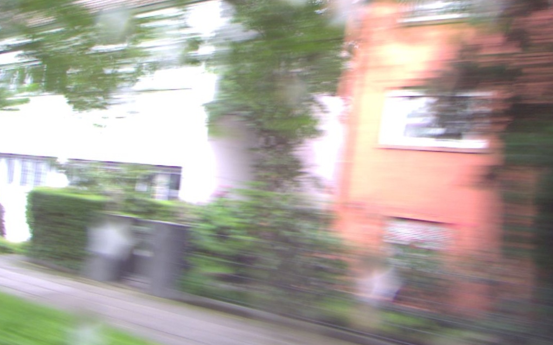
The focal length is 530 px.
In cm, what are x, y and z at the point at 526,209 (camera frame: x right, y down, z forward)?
(326, 47, 695)

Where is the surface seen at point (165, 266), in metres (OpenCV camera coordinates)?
(-2.01, 1.64, 9.52)

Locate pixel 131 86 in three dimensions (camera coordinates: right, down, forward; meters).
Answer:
(-1.80, -1.00, 6.73)

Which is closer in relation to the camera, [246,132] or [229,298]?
[229,298]

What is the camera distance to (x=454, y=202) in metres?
11.8

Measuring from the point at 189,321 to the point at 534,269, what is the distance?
4896 mm

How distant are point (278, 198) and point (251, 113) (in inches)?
24.2

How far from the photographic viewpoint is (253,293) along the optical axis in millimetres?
10615

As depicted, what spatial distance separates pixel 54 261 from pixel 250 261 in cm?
517

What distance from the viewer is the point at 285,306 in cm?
362

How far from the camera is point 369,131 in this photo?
13040 mm

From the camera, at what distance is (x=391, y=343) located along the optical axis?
7502 mm

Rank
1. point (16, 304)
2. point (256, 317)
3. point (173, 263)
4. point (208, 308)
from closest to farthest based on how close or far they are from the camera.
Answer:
point (16, 304)
point (256, 317)
point (208, 308)
point (173, 263)

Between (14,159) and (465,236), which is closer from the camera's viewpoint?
(465,236)

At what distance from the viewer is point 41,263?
12072 mm

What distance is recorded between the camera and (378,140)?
508 inches

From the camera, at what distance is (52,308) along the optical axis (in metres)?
7.78

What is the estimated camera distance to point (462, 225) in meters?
10.7

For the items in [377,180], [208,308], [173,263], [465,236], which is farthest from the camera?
[377,180]

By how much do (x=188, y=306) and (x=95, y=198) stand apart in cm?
399

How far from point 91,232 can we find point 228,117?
293 inches

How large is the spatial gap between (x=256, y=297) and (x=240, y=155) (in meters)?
8.58
